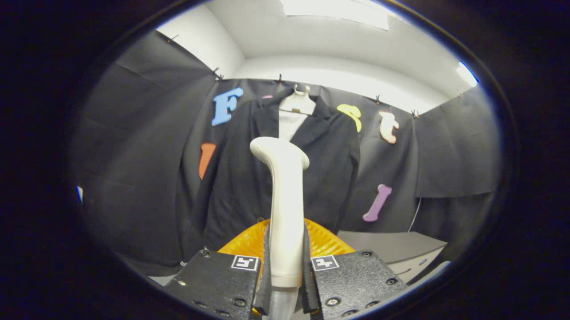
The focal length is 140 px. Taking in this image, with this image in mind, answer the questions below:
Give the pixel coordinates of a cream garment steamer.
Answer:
(285,195)

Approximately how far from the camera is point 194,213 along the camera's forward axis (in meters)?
0.342

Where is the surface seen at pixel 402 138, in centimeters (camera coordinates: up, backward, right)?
(20.9, -82.7, 87.5)

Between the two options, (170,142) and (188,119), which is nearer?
(170,142)

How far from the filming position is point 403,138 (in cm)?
82.6

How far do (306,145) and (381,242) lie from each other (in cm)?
51.8

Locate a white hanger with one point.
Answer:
(297, 103)

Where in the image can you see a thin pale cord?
(414, 218)

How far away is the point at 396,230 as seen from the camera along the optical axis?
72.1 cm

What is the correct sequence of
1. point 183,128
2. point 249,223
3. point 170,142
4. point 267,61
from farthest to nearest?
1. point 267,61
2. point 183,128
3. point 170,142
4. point 249,223

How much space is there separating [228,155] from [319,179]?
25.8 centimetres

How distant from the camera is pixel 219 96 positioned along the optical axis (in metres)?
0.960

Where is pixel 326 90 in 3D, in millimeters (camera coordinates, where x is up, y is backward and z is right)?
(641, -967, 294)

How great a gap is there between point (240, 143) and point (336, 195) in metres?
0.307

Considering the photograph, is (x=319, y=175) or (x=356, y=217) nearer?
(x=319, y=175)

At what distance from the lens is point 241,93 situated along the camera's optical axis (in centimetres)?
95.8

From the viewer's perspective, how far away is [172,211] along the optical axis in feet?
2.298

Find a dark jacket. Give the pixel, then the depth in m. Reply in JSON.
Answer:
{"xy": [249, 178], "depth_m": 0.358}

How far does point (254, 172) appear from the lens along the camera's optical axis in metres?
0.363

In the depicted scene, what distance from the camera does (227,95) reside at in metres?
0.957

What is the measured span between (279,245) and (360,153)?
91.4 cm
